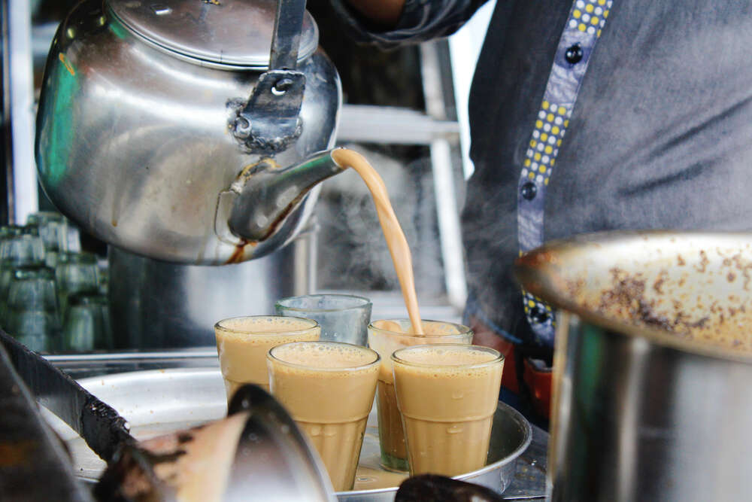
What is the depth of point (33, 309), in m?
1.235
